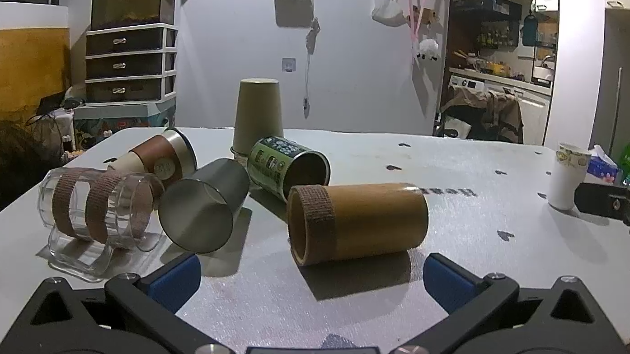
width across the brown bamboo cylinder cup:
6.5cm
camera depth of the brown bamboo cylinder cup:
27.8cm
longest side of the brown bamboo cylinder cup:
13.2cm
